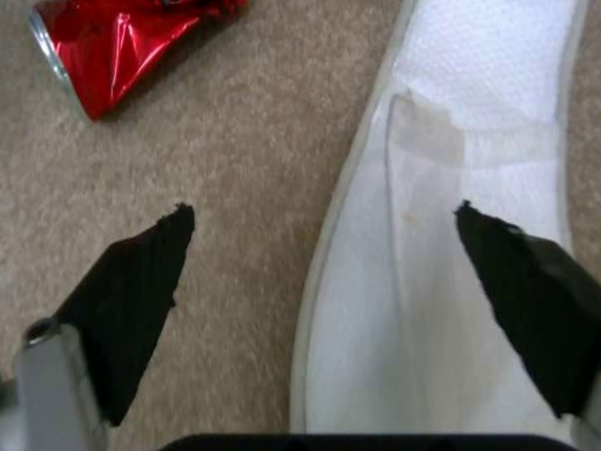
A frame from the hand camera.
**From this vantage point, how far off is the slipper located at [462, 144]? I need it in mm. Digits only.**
150

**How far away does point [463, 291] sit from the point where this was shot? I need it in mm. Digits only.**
137

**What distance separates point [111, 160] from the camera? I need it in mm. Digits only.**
187

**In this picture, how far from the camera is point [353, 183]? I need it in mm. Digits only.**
152

